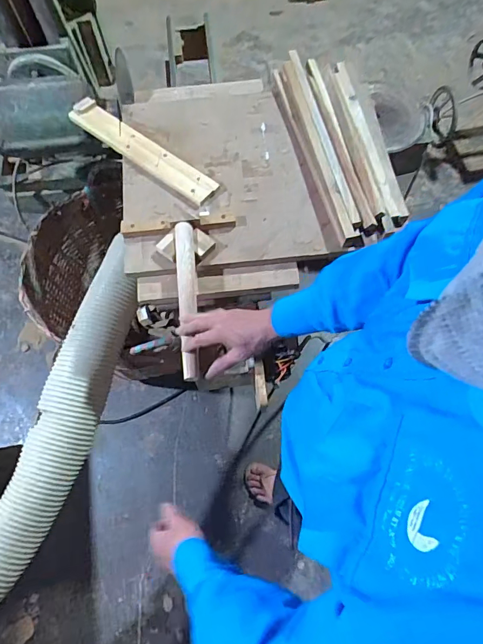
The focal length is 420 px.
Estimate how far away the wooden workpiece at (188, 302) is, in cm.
82.4
